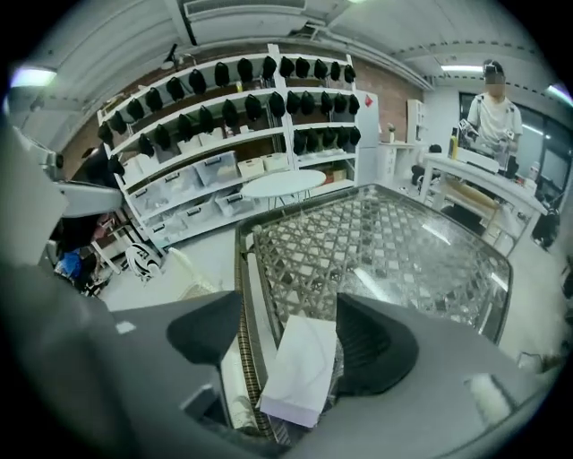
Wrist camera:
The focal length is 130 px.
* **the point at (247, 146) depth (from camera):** 174 centimeters
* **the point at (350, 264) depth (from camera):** 26 centimeters
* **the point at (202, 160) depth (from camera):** 111 centimeters
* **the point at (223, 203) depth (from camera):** 140 centimeters
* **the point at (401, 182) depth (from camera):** 210 centimeters
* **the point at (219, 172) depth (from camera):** 125 centimeters
